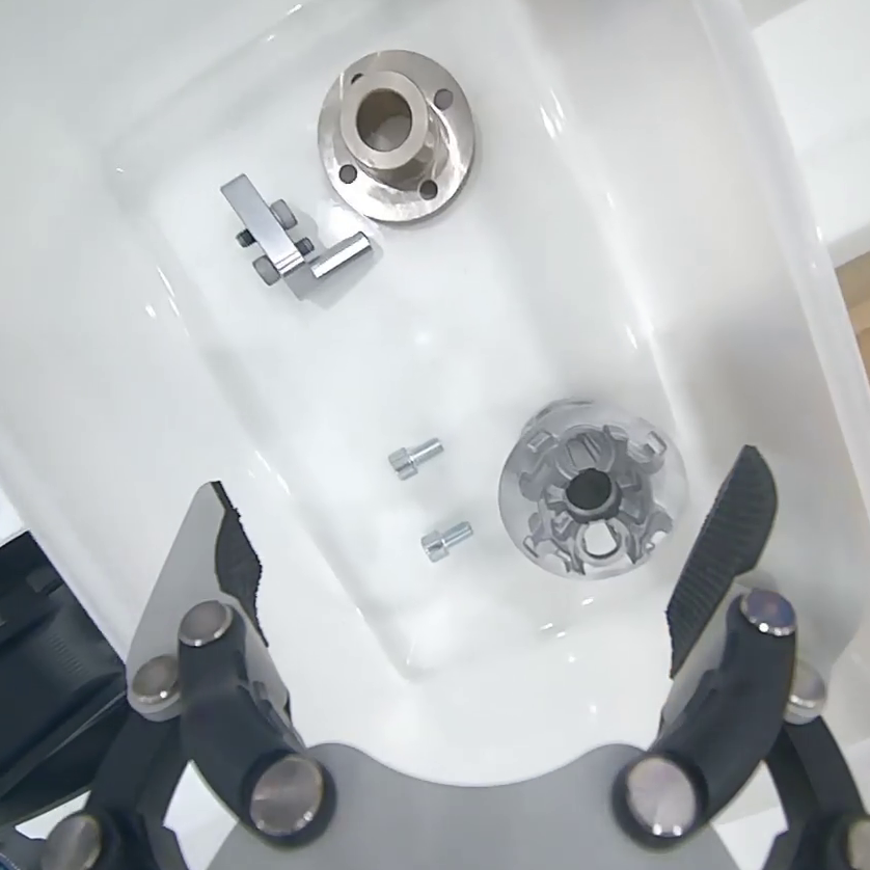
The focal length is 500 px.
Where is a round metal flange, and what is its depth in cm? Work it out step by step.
Pixel: (395, 117)
Edge pixels: (397, 50), (397, 222)
Apparent span = 222 - 50 = 172 px
Actual span: about 6.1 cm
Depth = focal length * actual span / apparent span = 500 * 6.1 / 172 = 17.7 cm
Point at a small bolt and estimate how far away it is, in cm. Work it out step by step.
Pixel: (436, 544)
Edge pixels: (425, 550), (472, 527)
Apparent span = sqrt((472 - 425)^2 + (550 - 527)^2) = 52 px
Actual span: about 2.3 cm
Depth = focal length * actual span / apparent span = 500 * 2.3 / 52 = 22.1 cm
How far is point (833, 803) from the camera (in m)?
0.069
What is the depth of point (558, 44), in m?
0.170
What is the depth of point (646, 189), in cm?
18.0
